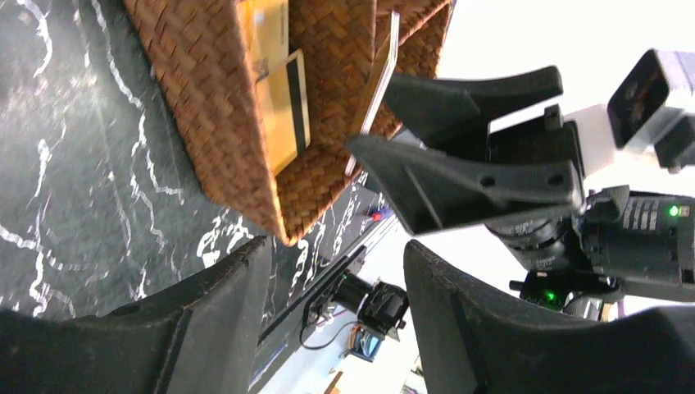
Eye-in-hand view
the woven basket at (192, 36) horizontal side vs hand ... Left
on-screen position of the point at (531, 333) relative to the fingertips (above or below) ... Below
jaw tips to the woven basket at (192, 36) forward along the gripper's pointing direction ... 7.1cm
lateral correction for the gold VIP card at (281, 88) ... Left by 4.0cm
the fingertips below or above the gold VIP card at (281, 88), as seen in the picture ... Below
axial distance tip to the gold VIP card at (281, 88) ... 13.8cm
